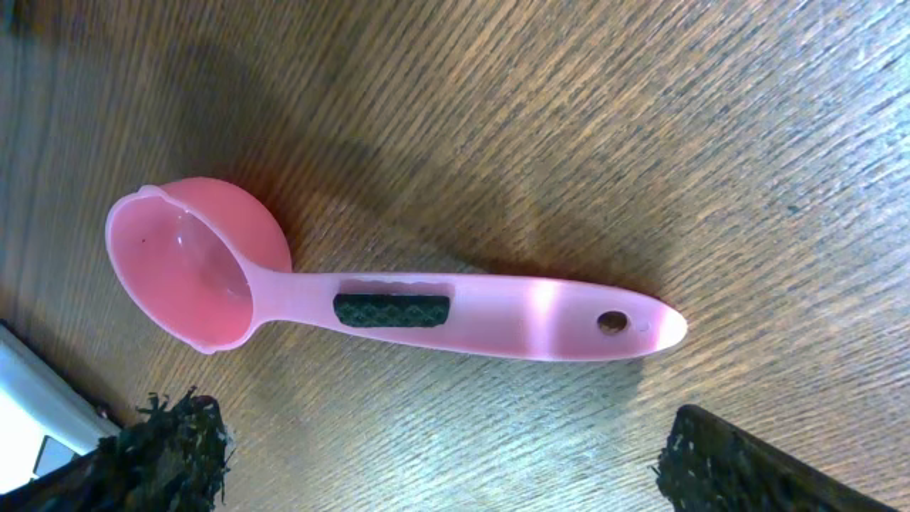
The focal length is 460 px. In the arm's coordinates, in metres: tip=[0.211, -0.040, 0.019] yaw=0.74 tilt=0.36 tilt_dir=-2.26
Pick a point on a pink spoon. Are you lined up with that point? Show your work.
Pink spoon: pixel (196, 243)
Going straight down, the gripper lands at: (479, 366)
Error right in the image ≈ -0.086 m
Error up in the image ≈ 0.017 m
Image right, in the arm's axes = (cos(yaw), sin(yaw)) = (cos(0.74), sin(0.74)) = (0.738, 0.674)
Image up, in the arm's axes = (-sin(yaw), cos(yaw)) = (-0.674, 0.738)
Move = error right × image right + error up × image up = -0.086 × (0.738, 0.674) + 0.017 × (-0.674, 0.738) = (-0.075, -0.045) m
Target = tip + move = (0.211, -0.040) + (-0.075, -0.045) = (0.136, -0.085) m
Distance to move = √((-0.075)² + (-0.045)²) = 0.087 m
Lined up (within 0.02 m)? 0.087 ≥ 0.02, so no
